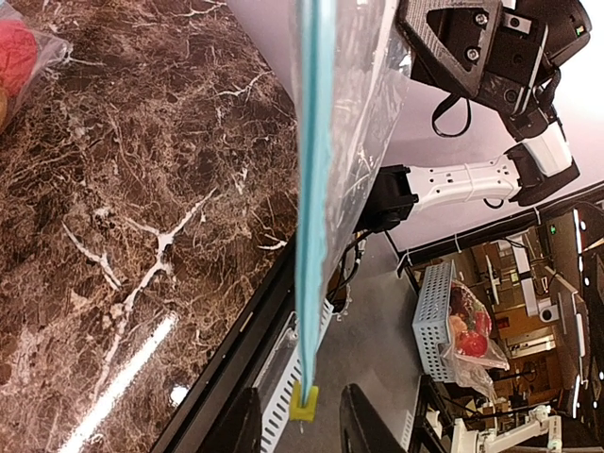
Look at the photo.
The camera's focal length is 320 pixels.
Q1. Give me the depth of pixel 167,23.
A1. It's about 0.376 meters away.

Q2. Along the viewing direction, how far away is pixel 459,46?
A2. About 0.139 meters from the camera.

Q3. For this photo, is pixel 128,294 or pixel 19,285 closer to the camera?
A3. Closer: pixel 19,285

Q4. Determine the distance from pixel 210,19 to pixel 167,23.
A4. It comes to 0.117 meters.

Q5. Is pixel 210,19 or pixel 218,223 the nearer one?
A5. Closer: pixel 218,223

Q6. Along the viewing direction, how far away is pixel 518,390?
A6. 2.959 meters, roughly.

